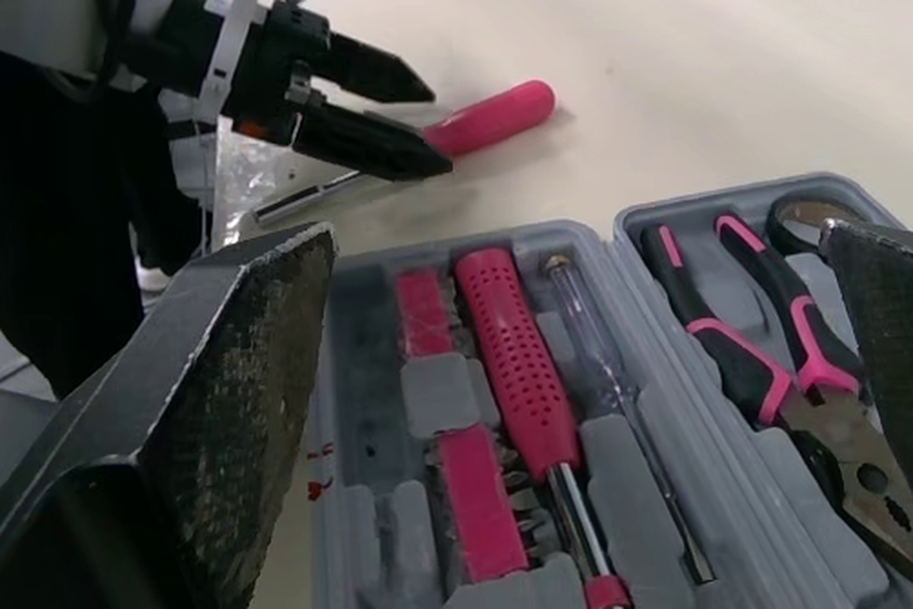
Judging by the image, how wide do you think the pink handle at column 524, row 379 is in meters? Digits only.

0.022

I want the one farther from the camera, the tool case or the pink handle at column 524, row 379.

pink handle

